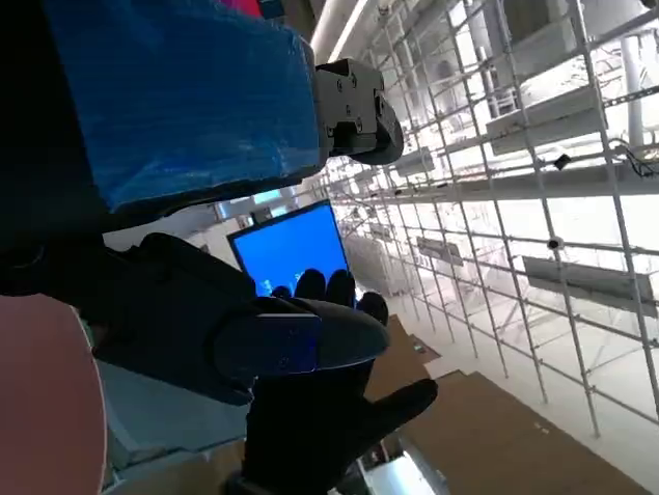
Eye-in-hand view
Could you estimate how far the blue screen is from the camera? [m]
It's about 1.35 meters away.
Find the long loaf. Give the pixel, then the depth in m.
I don't see any long loaf in this image.
